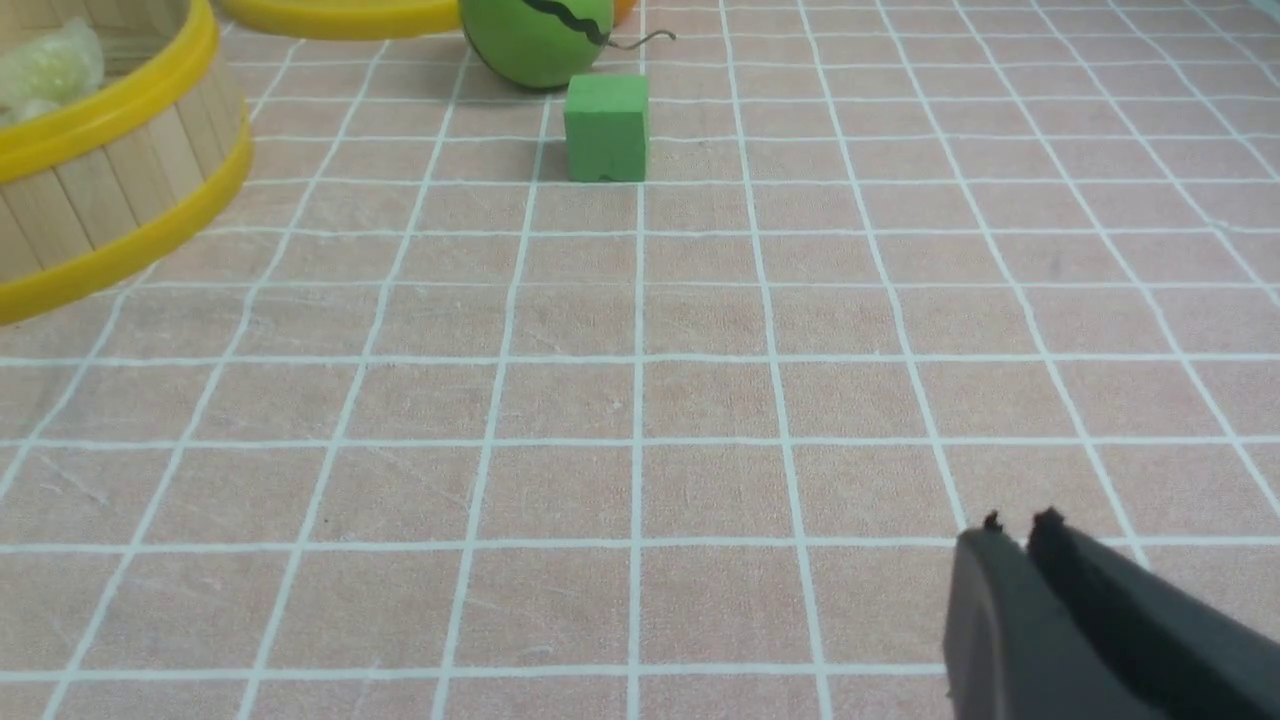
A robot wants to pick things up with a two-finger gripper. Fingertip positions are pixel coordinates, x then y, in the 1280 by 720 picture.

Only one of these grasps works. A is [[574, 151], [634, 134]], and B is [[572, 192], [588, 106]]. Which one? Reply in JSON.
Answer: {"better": "B", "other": "too_narrow"}

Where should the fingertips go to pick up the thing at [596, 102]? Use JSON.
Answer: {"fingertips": [[548, 146], [669, 146]]}

